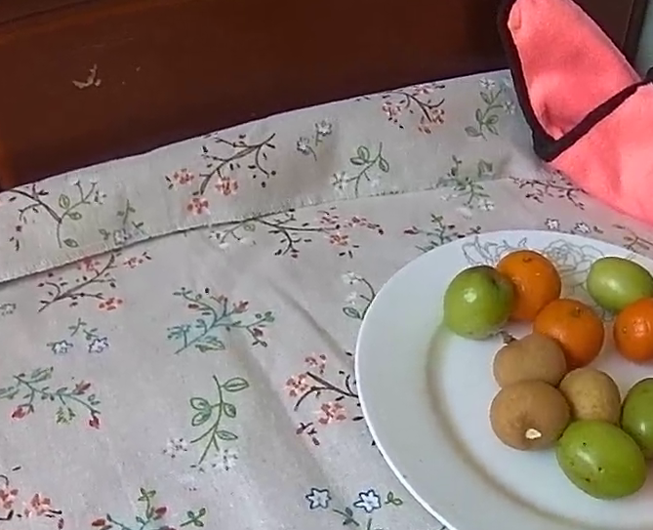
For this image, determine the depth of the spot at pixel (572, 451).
9.9 in or so.
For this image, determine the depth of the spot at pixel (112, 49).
14.2 in or so.
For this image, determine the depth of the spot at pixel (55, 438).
11.0 in or so.
